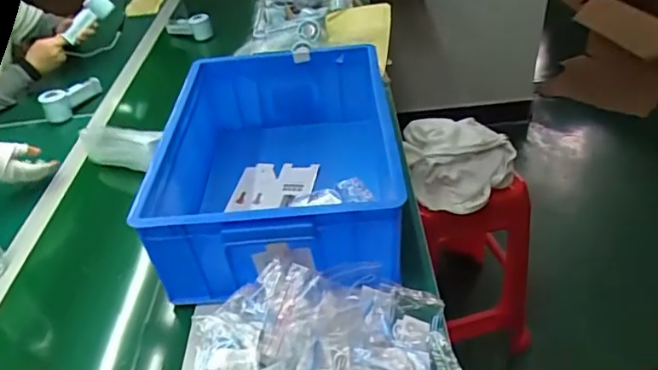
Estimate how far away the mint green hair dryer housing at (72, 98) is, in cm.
122.4
